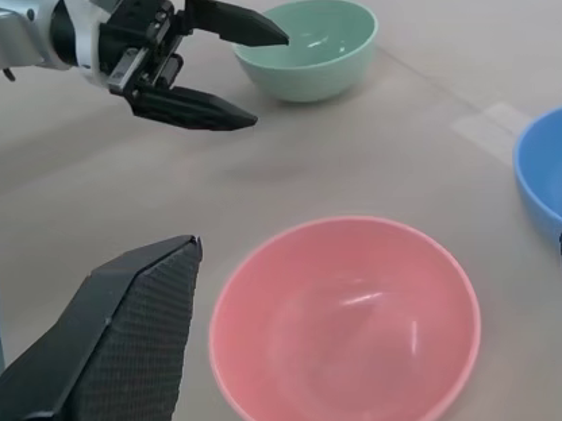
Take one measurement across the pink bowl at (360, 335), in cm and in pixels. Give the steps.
Real span ≈ 12.7 cm
Opposite edges: (210, 335), (478, 335)
Span in pixels = 478 - 210 = 268 px
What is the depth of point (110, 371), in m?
0.064
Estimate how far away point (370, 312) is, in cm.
31.9
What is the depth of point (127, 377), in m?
0.069
